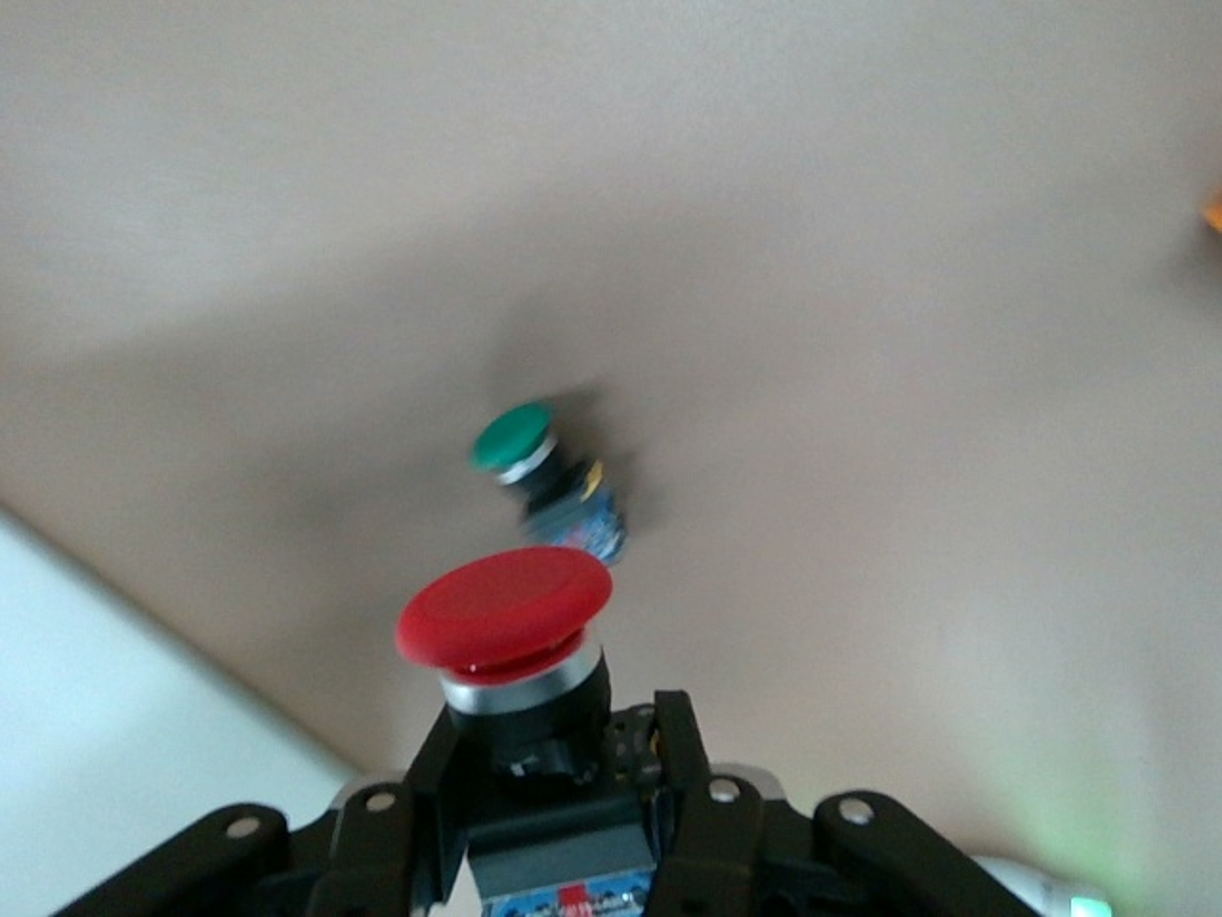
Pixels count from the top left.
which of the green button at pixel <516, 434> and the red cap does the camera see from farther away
The green button.

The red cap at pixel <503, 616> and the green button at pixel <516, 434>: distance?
Around 8.1 in.

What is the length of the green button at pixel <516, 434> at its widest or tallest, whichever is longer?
Around 1.5 in.

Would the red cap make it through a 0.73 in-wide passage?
Nope.

